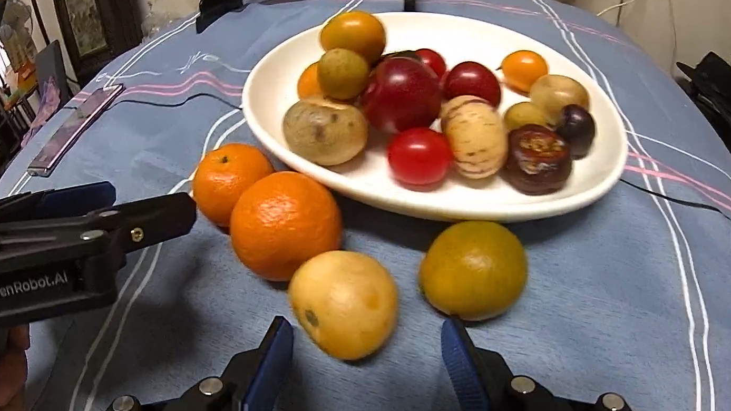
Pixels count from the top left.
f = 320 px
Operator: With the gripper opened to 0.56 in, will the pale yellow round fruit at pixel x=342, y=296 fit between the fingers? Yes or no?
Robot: No.
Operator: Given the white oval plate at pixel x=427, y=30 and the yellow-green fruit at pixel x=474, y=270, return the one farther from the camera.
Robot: The white oval plate.
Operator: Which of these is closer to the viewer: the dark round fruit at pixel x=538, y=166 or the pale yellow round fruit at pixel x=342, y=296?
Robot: The pale yellow round fruit is nearer.
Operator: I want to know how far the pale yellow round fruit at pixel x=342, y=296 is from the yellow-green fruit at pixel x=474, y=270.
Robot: I get 45 mm.
